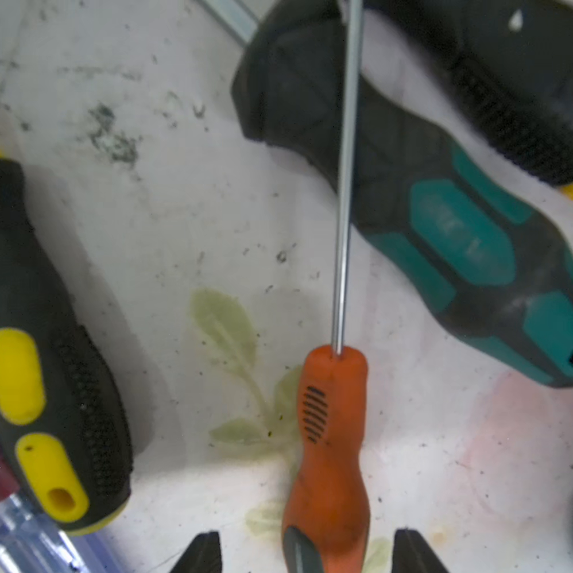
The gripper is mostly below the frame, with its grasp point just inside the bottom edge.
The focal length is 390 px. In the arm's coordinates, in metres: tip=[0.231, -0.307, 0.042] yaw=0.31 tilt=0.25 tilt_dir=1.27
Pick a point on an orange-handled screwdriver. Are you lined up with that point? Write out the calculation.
Orange-handled screwdriver: at (327, 513)
Going straight down, the gripper lands at: (304, 532)
Error right in the picture ≈ 0.006 m
Error up in the picture ≈ 0.006 m
Picture right, in the arm's axes = (cos(yaw), sin(yaw)) = (cos(0.31), sin(0.31)) = (0.952, 0.305)
Picture up, in the arm's axes = (-sin(yaw), cos(yaw)) = (-0.305, 0.952)
Move = error right × picture right + error up × picture up = 0.006 × (0.952, 0.305) + 0.006 × (-0.305, 0.952) = (0.004, 0.008) m
Goal = tip + move = (0.231, -0.307) + (0.004, 0.008) = (0.235, -0.299) m
Distance to move = √(0.004² + 0.008²) = 0.009 m
Lined up (within 0.02 m)? 0.009 < 0.02, so yes
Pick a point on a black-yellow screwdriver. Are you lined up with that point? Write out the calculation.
Black-yellow screwdriver: at (51, 393)
Going straight down, the gripper lands at: (304, 532)
Error right in the picture ≈ -0.055 m
Error up in the picture ≈ 0.041 m
Picture right, in the arm's axes = (cos(yaw), sin(yaw)) = (cos(0.31), sin(0.31)) = (0.952, 0.305)
Picture up, in the arm's axes = (-sin(yaw), cos(yaw)) = (-0.305, 0.952)
Move = error right × picture right + error up × picture up = -0.055 × (0.952, 0.305) + 0.041 × (-0.305, 0.952) = (-0.065, 0.022) m
Goal = tip + move = (0.231, -0.307) + (-0.065, 0.022) = (0.166, -0.285) m
Distance to move = √((-0.065)² + 0.022²) = 0.069 m
Lined up (within 0.02 m)? 0.069 ≥ 0.02, so no
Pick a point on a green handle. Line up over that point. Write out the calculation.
Green handle: at (480, 252)
Going straight down, the gripper lands at: (304, 532)
Error right in the picture ≈ 0.037 m
Error up in the picture ≈ 0.069 m
Picture right, in the arm's axes = (cos(yaw), sin(yaw)) = (cos(0.31), sin(0.31)) = (0.952, 0.305)
Picture up, in the arm's axes = (-sin(yaw), cos(yaw)) = (-0.305, 0.952)
Move = error right × picture right + error up × picture up = 0.037 × (0.952, 0.305) + 0.069 × (-0.305, 0.952) = (0.014, 0.077) m
Goal = tip + move = (0.231, -0.307) + (0.014, 0.077) = (0.245, -0.230) m
Distance to move = √(0.014² + 0.077²) = 0.078 m
Lined up before moving (within 0.02 m)? 0.078 ≥ 0.02, so no
